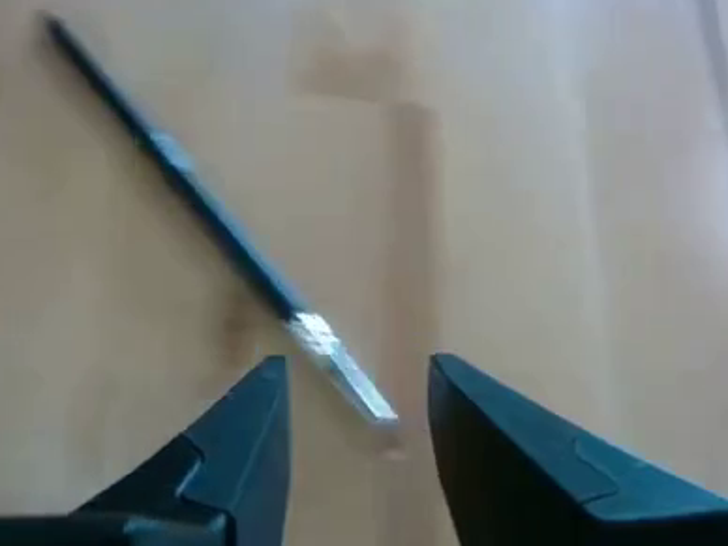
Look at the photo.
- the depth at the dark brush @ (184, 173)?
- 0.148m
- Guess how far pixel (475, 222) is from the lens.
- 0.160m
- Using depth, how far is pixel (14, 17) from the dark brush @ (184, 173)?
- 0.066m
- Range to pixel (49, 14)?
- 0.158m
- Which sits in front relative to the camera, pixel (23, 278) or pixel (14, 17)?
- Pixel (23, 278)
